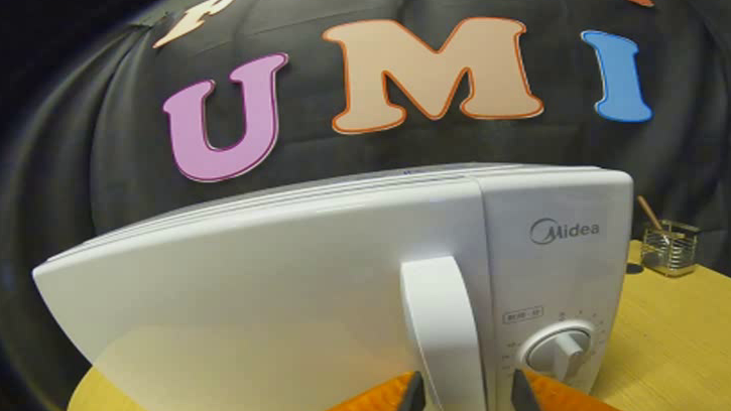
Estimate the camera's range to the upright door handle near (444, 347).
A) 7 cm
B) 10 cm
B) 10 cm
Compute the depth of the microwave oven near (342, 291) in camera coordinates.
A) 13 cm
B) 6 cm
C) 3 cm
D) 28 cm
A) 13 cm
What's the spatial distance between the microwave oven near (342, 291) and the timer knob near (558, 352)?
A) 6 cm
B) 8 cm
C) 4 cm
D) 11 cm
D) 11 cm
